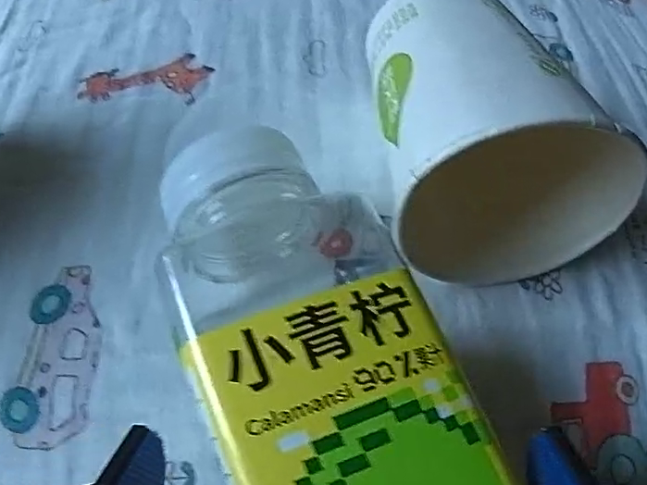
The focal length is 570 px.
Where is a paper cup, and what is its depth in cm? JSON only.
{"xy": [514, 169], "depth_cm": 14.4}
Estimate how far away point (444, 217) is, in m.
0.148
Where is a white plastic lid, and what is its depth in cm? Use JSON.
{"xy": [220, 156], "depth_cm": 13.3}
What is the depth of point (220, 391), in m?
0.104
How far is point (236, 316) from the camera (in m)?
0.111
